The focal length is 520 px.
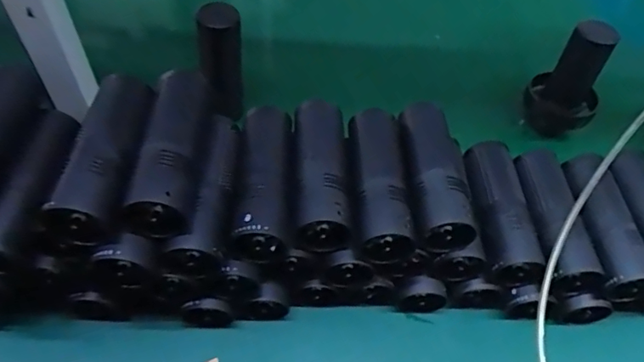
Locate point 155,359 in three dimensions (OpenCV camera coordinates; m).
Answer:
(-0.176, 0.189, 0.550)

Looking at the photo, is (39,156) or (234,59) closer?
(39,156)

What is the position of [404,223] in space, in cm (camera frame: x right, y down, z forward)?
(7.6, 4.0, 47.7)

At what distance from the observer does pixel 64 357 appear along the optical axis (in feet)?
1.80

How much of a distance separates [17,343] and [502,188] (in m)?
0.55

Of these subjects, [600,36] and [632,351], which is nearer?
[632,351]

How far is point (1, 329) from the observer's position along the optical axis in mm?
544

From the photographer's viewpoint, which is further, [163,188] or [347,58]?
[347,58]

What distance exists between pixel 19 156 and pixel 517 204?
19.93 inches

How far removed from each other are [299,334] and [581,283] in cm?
30.2

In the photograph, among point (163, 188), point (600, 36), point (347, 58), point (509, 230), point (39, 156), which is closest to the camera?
point (163, 188)

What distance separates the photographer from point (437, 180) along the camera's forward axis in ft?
1.69

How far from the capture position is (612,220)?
1.809ft

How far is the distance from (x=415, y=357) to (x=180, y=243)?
11.06 inches

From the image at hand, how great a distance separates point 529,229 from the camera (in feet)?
1.82

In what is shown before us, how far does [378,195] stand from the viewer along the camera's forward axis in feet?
1.60

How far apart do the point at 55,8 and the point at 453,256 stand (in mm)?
464

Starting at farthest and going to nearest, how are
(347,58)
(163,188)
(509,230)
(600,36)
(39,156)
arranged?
1. (347,58)
2. (600,36)
3. (509,230)
4. (39,156)
5. (163,188)

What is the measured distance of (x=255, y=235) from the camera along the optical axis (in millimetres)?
470

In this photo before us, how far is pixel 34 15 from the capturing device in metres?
0.49

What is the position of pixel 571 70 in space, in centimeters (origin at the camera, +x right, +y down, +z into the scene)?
(34.1, -15.1, 70.7)

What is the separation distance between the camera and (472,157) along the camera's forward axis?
0.61 m

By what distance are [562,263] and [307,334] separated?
0.907 ft
